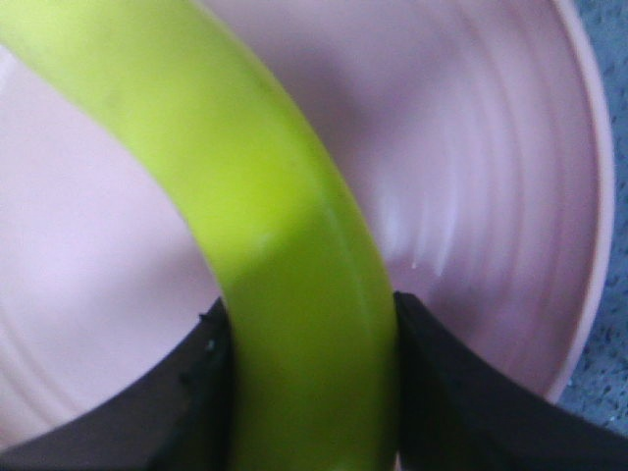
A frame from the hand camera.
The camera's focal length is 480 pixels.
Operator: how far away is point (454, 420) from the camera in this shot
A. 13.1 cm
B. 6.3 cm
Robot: B. 6.3 cm
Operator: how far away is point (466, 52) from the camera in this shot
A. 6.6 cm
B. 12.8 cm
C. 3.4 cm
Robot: B. 12.8 cm
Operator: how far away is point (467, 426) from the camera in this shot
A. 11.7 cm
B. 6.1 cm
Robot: B. 6.1 cm
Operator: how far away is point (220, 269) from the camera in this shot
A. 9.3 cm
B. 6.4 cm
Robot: A. 9.3 cm
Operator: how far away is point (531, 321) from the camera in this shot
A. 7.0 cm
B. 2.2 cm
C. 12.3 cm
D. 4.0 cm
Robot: C. 12.3 cm
